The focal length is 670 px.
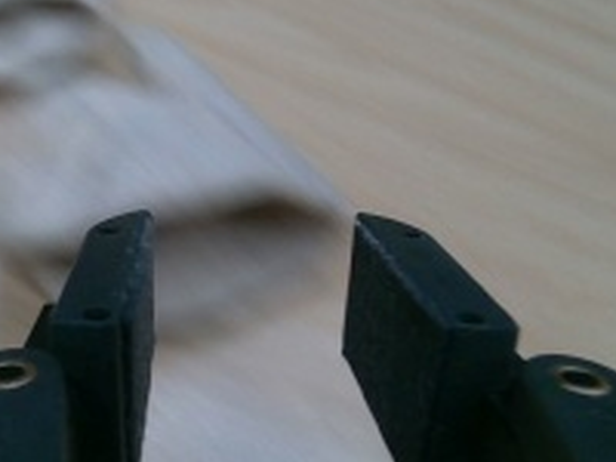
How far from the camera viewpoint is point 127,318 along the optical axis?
7.4cm

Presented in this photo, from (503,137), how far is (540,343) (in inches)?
3.51

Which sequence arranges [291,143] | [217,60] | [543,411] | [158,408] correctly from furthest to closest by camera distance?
[217,60], [291,143], [158,408], [543,411]

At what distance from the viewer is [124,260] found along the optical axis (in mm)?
85

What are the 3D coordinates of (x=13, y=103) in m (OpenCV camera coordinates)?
(-0.093, -0.041, 0.201)

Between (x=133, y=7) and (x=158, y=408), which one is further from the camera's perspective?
(x=133, y=7)

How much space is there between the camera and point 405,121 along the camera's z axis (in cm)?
25.0

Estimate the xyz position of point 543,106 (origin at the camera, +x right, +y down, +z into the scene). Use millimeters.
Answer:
(89, -48, 279)

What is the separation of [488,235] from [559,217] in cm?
3.1

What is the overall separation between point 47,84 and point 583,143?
0.195 metres

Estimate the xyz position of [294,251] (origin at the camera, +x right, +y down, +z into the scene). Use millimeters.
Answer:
(-5, 6, 194)

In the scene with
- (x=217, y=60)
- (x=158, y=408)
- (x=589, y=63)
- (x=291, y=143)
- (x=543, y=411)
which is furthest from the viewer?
(x=589, y=63)

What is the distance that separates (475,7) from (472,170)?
0.372ft

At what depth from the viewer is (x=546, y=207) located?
0.782 ft

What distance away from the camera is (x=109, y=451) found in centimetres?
7.3

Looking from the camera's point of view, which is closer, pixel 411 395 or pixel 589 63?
pixel 411 395

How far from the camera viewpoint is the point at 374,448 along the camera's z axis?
0.161m

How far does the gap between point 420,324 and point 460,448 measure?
0.047 feet

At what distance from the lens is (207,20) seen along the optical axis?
0.260 meters

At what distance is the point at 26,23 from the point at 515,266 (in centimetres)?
17.3

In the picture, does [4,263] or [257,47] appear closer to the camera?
[4,263]

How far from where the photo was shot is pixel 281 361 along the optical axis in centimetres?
16.9

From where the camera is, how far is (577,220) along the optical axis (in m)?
0.238
